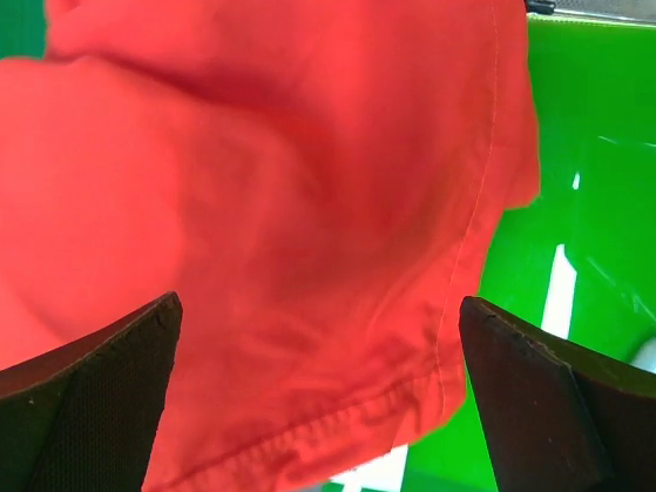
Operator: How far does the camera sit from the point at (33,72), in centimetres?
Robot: I'd estimate 19 centimetres.
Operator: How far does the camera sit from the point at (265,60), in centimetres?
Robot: I'd estimate 19 centimetres.
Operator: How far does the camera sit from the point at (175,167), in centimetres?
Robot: I'd estimate 18 centimetres.
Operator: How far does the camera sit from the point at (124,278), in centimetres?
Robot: I'd estimate 18 centimetres.
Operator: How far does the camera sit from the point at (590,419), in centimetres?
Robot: I'd estimate 8 centimetres.
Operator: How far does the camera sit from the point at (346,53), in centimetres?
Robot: I'd estimate 19 centimetres.
